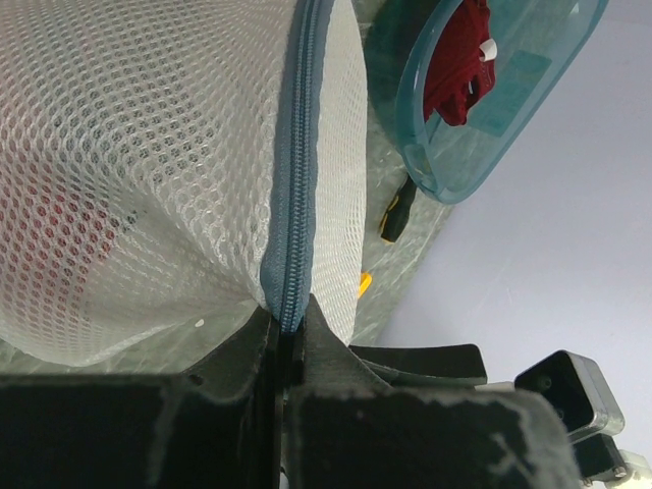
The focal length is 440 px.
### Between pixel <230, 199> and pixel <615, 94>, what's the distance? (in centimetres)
79.4cm

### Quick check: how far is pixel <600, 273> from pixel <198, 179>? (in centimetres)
72.0cm

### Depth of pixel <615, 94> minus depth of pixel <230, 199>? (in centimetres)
59.3cm

